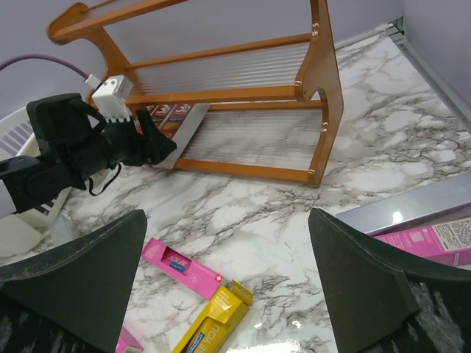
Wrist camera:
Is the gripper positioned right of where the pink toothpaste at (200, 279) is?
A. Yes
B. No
A.
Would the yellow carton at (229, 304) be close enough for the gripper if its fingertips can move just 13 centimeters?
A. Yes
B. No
B.
